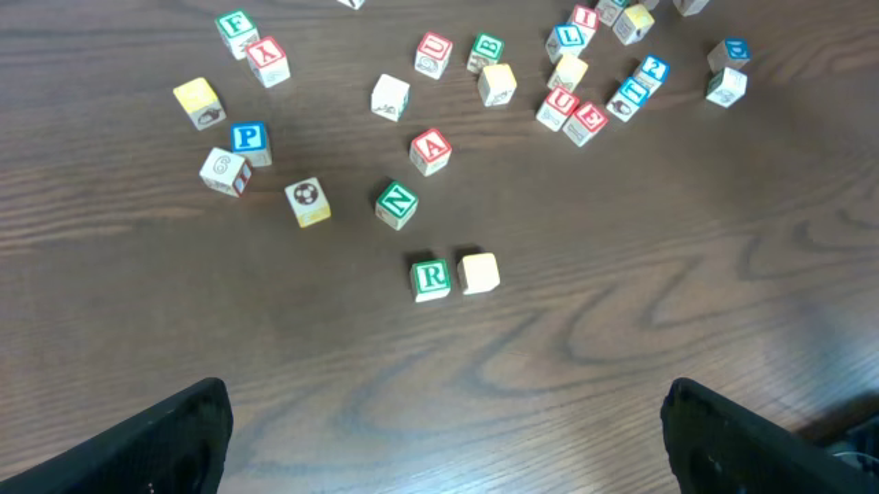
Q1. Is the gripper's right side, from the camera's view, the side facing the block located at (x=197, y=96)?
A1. no

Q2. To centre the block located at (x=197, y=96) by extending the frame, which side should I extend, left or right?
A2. left

